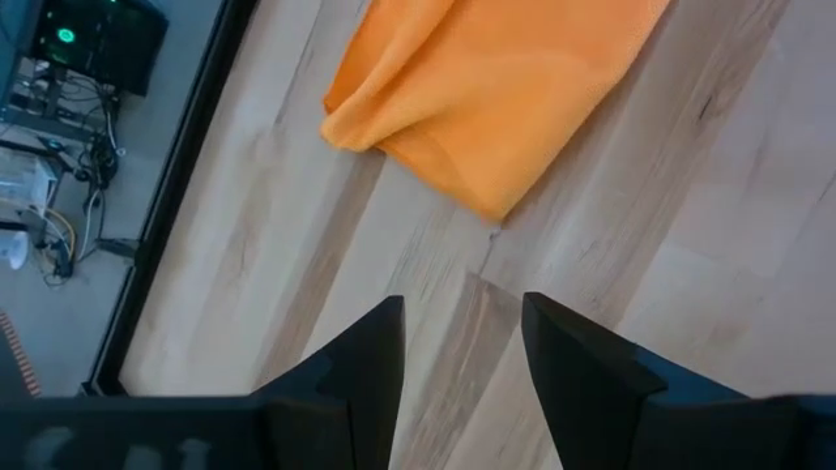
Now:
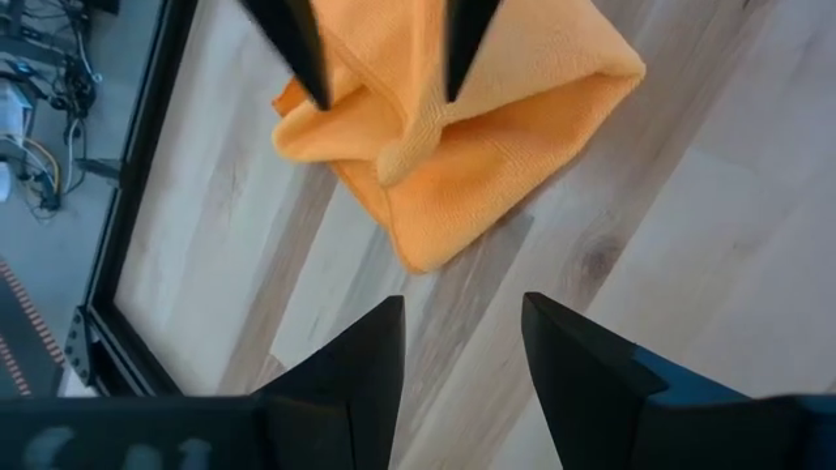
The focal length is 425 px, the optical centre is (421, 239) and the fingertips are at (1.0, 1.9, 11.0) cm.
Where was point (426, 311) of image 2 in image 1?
[425, 394]
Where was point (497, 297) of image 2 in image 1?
[493, 377]
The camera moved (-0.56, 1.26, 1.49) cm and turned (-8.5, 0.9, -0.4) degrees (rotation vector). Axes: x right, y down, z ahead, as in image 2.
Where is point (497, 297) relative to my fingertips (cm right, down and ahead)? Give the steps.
In image 1: (493, 377)
Lens distortion: small, but there's too little parallax to triangulate reliably
Estimated depth: about 22.8 cm
Right of the camera = (x - centre x) * depth / focal length = (497 - 421) * 22.8 / 425 = 4.1 cm
Down from the camera = (y - centre y) * depth / focal length = (297 - 239) * 22.8 / 425 = 3.1 cm
Offset = (right, down, depth) - fingertips = (4.1, 3.1, 22.8) - (1.0, 1.9, 11.0) = (3.1, 1.2, 11.8) cm
Between the fingers? no
